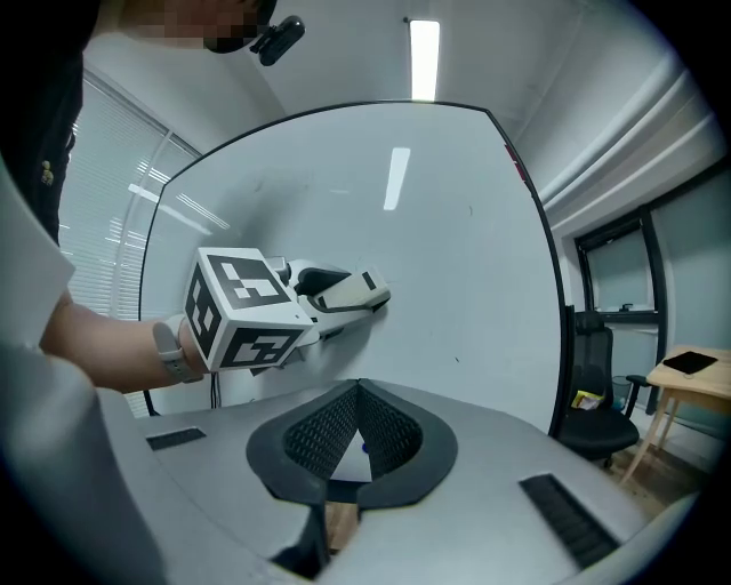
**Is the point at (340,319) nearer the camera than the point at (435,321) is?**
yep

**Along the viewing direction, how far away is the point at (498,331) in inches? No need to be exact. Just the number.**
9

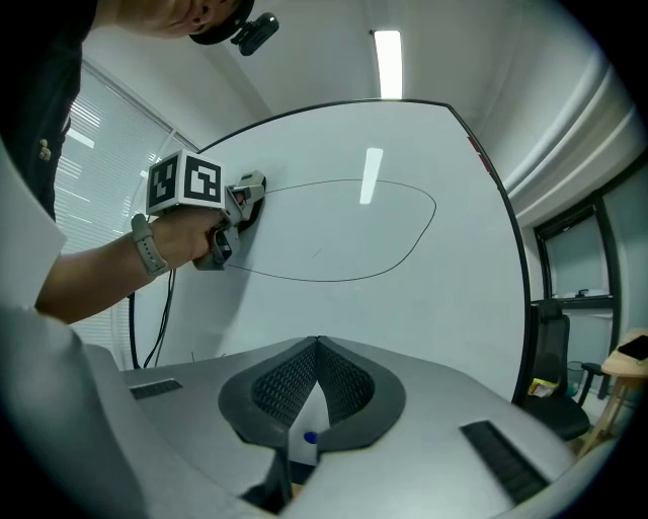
**Is the point at (256,288) nearer the camera than the point at (444,348) is?**
nope

**Along the viewing direction, how far away is the point at (455,246) in inches? No need to be exact. Just the number.**
8

